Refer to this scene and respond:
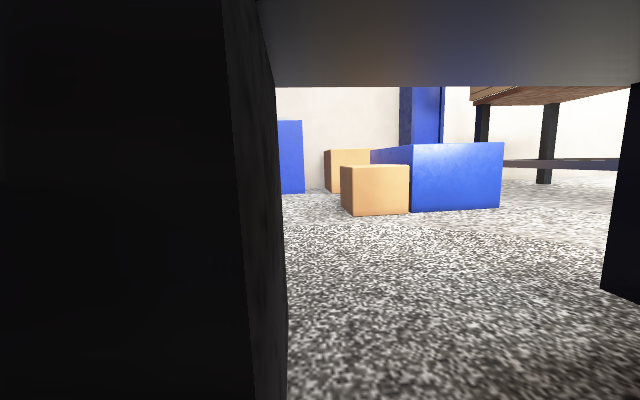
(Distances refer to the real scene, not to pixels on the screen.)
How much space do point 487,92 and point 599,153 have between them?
252.5 centimetres

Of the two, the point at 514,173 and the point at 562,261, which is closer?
the point at 562,261

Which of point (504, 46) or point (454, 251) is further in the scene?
point (454, 251)

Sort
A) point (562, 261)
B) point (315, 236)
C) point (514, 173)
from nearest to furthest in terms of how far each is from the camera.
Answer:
point (562, 261)
point (315, 236)
point (514, 173)

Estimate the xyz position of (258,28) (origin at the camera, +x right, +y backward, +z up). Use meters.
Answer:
(-0.043, -0.174, 0.119)

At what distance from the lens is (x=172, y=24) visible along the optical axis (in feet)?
0.249

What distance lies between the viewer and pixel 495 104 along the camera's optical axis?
2.581m

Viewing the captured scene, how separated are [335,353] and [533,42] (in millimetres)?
509

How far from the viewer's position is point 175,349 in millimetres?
92

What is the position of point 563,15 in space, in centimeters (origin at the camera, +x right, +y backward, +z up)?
(18.6, -19.1, 14.1)

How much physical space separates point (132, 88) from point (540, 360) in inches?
24.86

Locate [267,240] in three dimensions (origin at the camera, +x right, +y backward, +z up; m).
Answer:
(-0.034, -0.164, -0.027)

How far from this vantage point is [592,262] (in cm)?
78.6

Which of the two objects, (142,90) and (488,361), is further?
(488,361)

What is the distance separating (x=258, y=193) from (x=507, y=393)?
0.481 m

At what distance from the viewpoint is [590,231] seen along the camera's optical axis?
1088mm

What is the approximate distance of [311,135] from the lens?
300.0 cm

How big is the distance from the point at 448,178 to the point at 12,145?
171.8 centimetres

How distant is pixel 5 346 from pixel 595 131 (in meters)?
5.158

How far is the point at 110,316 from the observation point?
88 mm

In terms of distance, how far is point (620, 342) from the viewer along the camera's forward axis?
0.456 meters

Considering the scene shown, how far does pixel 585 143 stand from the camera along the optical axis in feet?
11.151

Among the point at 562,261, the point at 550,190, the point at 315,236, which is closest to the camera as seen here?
the point at 562,261
